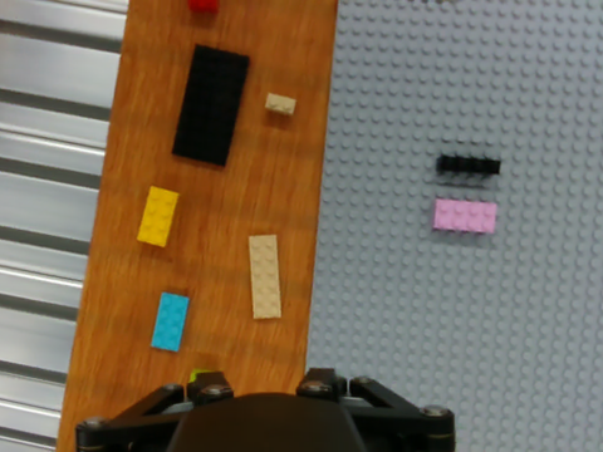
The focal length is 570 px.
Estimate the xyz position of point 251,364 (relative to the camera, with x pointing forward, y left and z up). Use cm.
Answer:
(33.6, 3.0, -8.3)

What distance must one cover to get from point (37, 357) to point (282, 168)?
0.187 metres

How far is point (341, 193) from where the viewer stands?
33.2 cm

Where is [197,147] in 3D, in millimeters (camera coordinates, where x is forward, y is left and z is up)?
(327, 60, 46)

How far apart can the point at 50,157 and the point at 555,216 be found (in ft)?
0.970

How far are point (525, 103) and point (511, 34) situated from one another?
40mm

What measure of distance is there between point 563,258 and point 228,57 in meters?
0.223

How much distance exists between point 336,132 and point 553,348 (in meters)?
0.176

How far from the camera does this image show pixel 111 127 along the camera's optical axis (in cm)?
33.1

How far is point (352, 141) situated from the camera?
0.331 meters

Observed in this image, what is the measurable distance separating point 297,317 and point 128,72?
17.5 cm

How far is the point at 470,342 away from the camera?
0.334 metres

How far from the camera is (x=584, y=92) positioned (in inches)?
12.95

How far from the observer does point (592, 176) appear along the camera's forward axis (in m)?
0.331

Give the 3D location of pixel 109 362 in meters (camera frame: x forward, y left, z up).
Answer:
(0.335, 0.115, -0.082)

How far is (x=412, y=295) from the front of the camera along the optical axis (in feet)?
1.094

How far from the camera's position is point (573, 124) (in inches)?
13.04

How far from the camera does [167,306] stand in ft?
1.080
